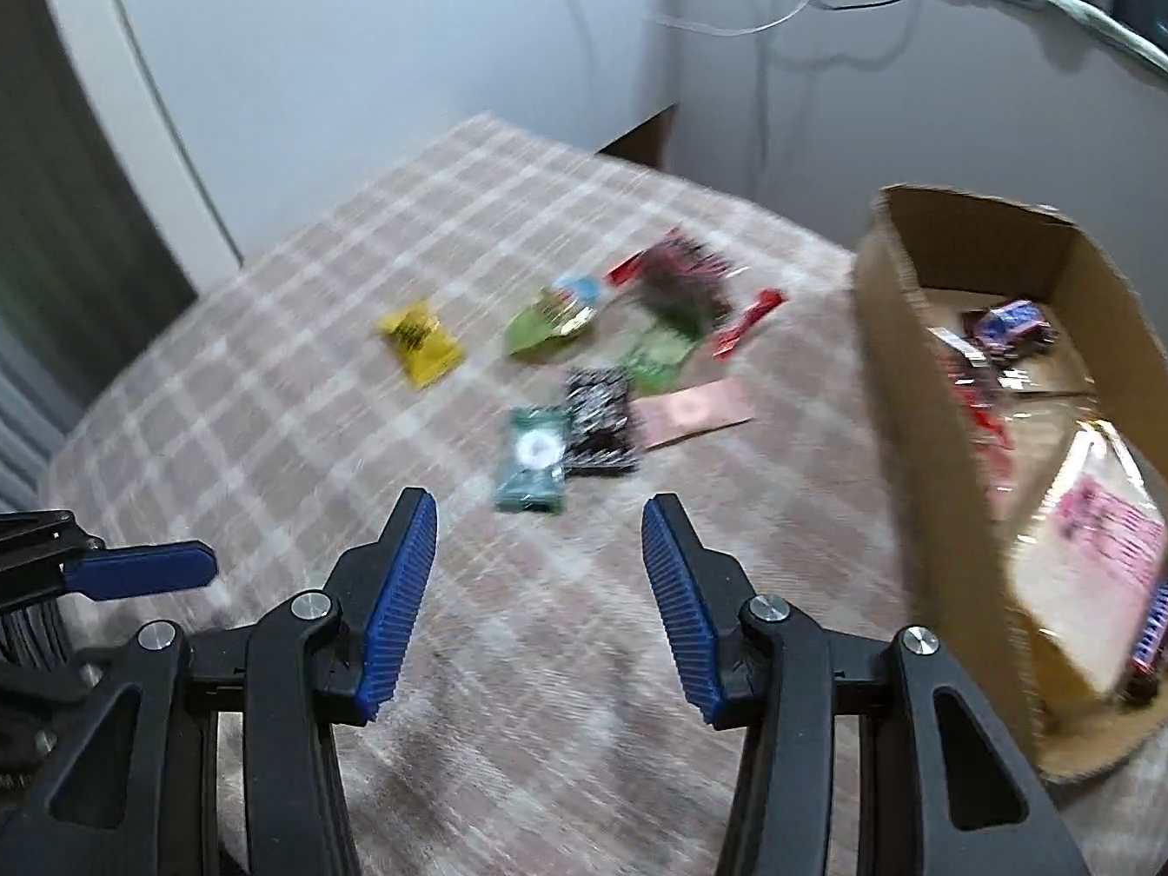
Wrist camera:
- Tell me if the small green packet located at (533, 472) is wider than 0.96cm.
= Yes.
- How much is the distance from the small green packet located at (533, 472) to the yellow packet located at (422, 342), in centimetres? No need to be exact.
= 9
